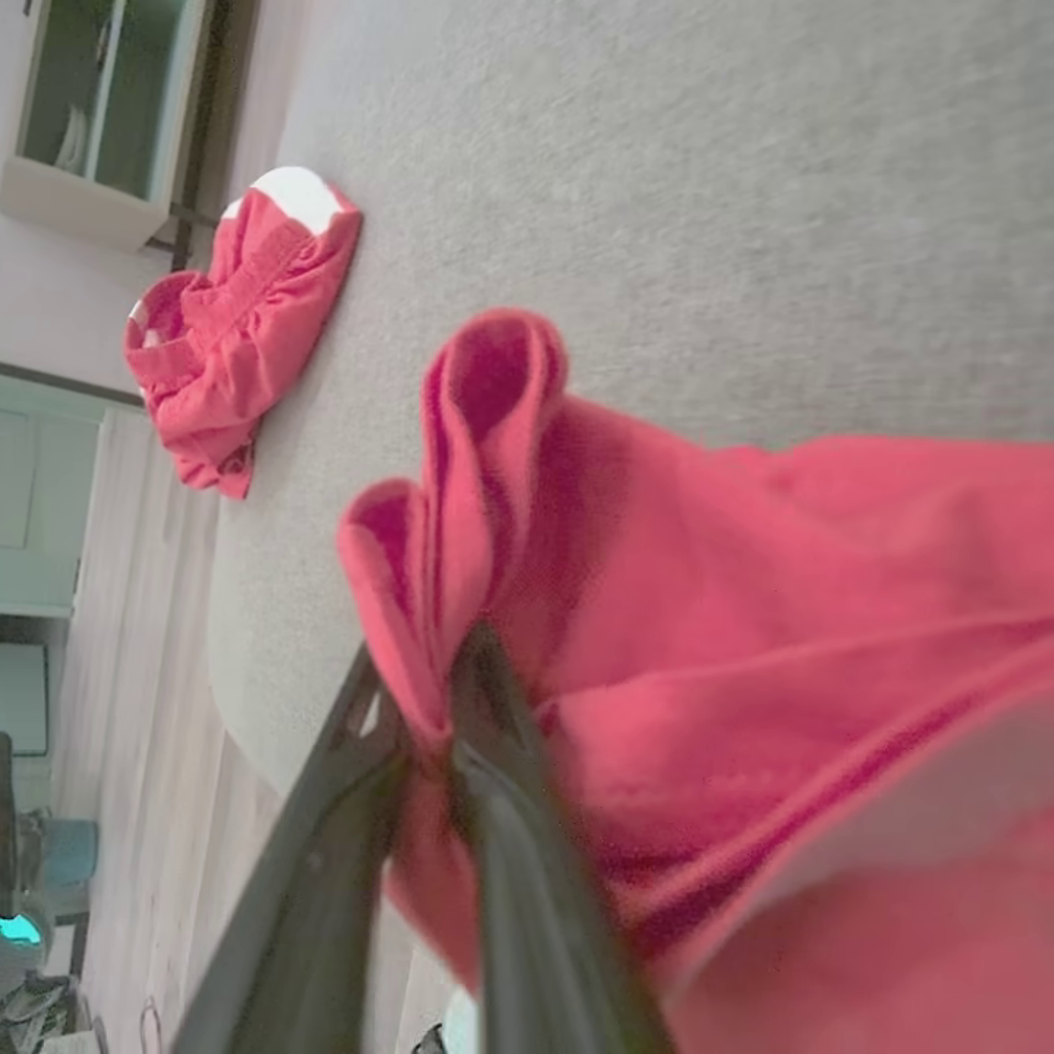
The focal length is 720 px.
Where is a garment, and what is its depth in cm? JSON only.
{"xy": [226, 324], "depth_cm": 33.9}
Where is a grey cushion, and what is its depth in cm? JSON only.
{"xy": [955, 217], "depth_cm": 11.4}
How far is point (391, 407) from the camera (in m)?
0.275
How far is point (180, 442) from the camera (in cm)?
38.8
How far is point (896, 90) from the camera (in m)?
0.123
